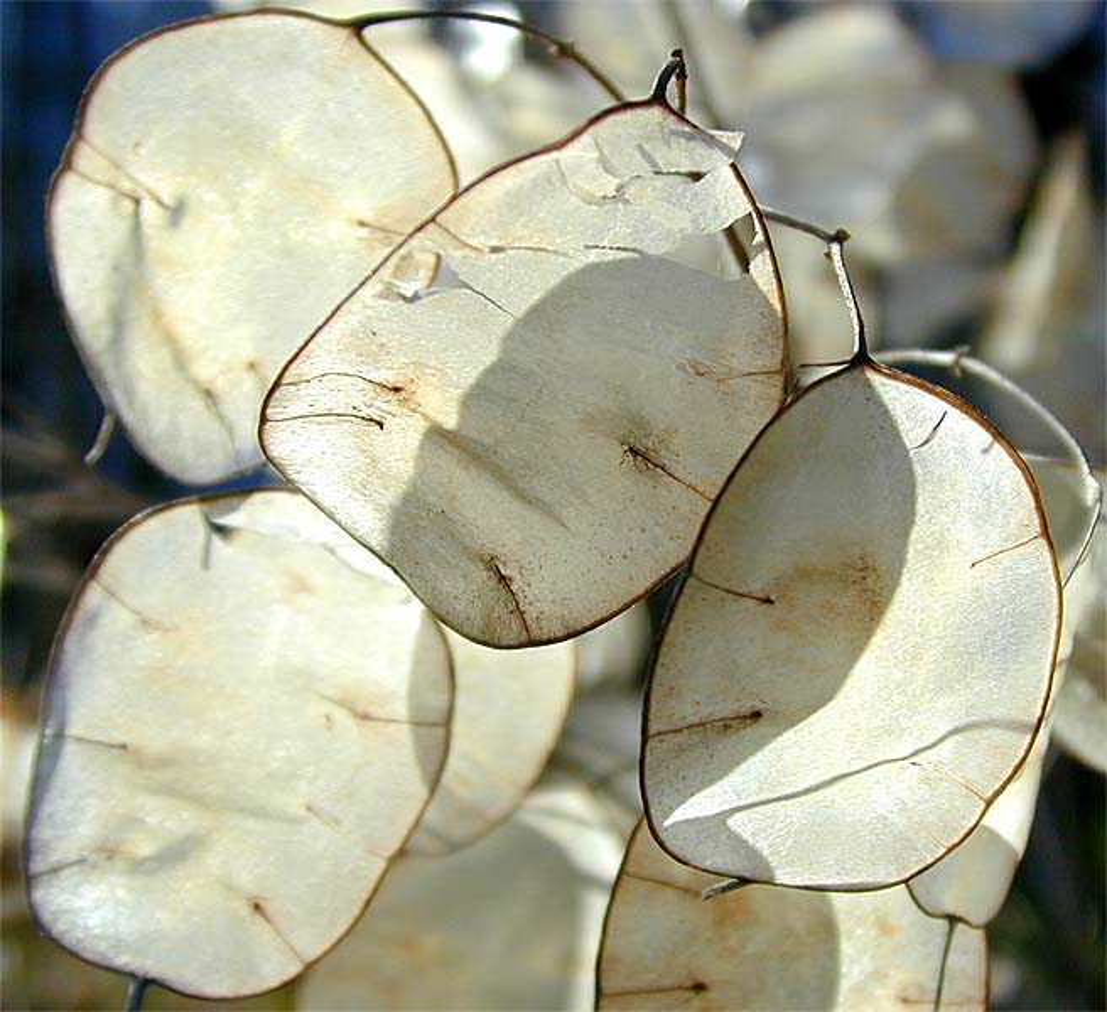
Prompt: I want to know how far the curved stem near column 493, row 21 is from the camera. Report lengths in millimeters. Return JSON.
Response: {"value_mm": 165}

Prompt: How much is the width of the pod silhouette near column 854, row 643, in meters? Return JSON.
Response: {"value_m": 0.026}

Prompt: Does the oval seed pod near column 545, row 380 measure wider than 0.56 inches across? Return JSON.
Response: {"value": true}

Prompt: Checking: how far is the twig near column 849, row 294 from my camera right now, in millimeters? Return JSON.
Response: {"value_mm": 145}

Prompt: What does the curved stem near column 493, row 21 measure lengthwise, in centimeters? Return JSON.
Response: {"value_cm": 2.4}

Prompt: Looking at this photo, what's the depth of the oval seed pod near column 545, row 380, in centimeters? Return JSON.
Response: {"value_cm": 14.9}

